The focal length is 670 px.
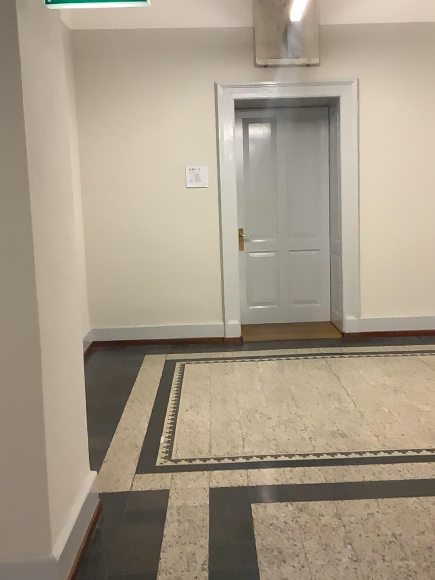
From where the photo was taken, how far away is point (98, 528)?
10.00 feet

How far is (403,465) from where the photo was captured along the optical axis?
11.8ft

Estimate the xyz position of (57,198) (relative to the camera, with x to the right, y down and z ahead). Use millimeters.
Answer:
(-656, -376, 2782)

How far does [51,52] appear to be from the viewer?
2.73 m

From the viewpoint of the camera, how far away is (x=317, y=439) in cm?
399

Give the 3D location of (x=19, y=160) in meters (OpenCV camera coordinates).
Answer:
(-0.68, -0.45, 2.34)

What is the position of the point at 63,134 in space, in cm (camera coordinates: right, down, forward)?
(-66, -67, 291)

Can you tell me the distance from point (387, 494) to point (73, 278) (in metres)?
1.81

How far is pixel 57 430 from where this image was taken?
8.73ft

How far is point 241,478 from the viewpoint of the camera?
3512 millimetres

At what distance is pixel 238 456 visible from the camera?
3.80 metres

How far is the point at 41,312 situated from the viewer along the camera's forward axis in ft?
8.48

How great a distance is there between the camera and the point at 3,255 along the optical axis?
2.38m

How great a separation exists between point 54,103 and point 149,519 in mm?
1875

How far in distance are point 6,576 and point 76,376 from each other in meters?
0.79
